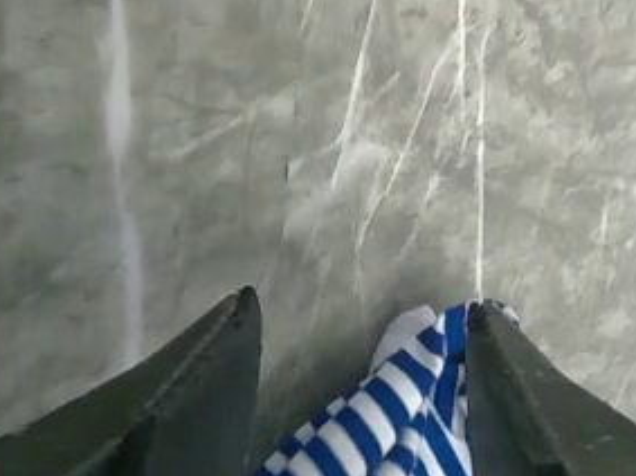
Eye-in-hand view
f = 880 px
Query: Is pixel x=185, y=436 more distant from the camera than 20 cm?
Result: Nope
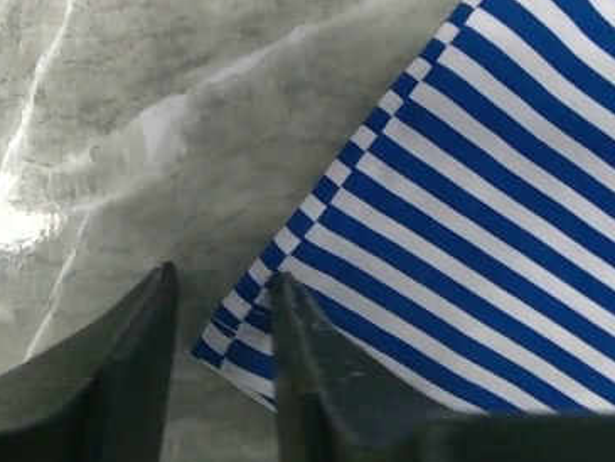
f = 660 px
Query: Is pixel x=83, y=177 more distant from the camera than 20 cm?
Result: Nope
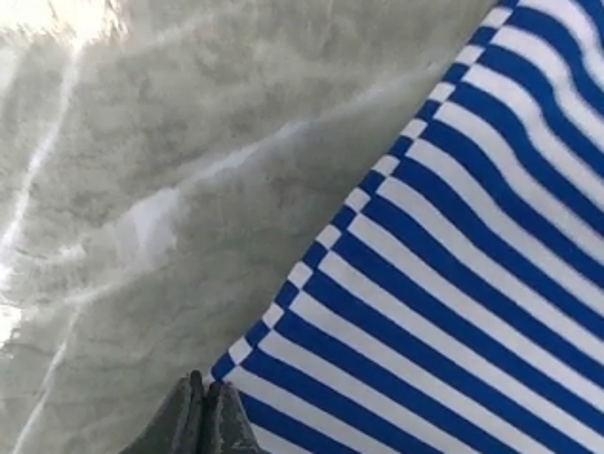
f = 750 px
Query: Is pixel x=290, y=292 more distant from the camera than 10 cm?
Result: Yep
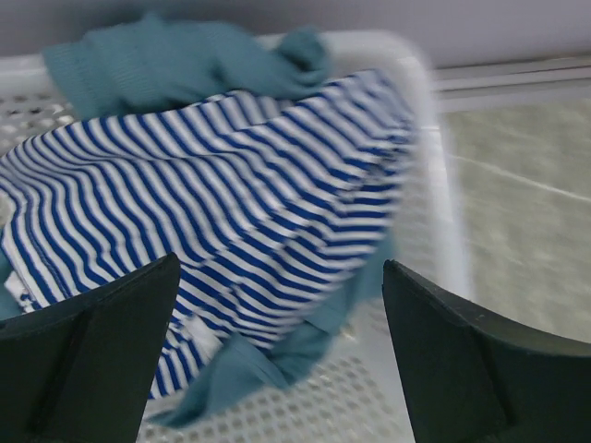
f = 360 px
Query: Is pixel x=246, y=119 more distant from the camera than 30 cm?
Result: Nope
